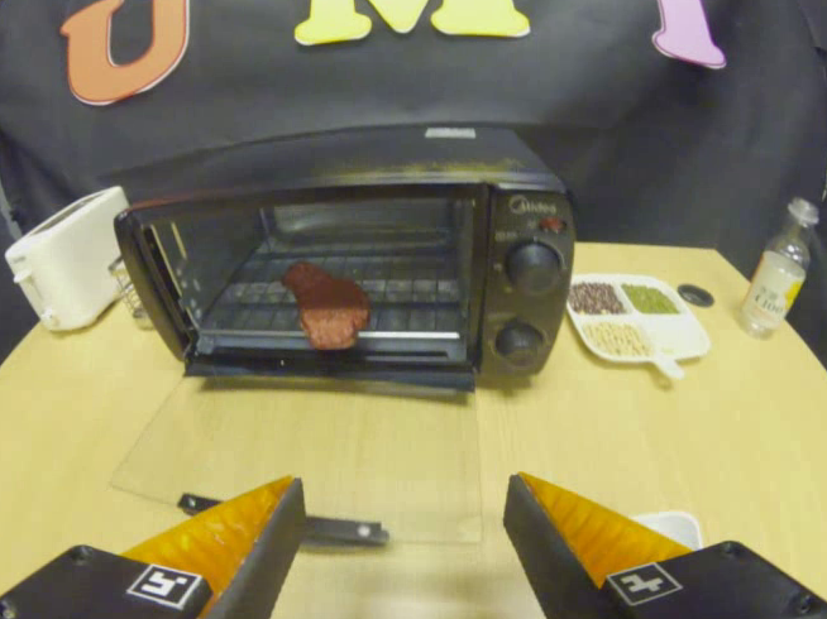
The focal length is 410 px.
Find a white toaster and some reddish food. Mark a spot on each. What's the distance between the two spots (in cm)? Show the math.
White toaster: at (67, 258), depth ≈ 38.9 cm
Reddish food: at (328, 307), depth ≈ 34.0 cm
Offset in the image plane ≈ 39.4 cm
Depth offset = 38.9 - 34.0 = 4.9 cm
Distance = √(offset in the image plane² + depth offset²) = √(39.4² + 4.9²) = 39.7 cm
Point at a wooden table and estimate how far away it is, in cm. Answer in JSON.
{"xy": [726, 459], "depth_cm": 25.2}
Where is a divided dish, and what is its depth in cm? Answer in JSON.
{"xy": [635, 316], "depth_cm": 39.8}
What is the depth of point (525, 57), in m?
0.476
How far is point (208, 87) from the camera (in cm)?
48.4
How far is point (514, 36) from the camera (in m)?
0.454
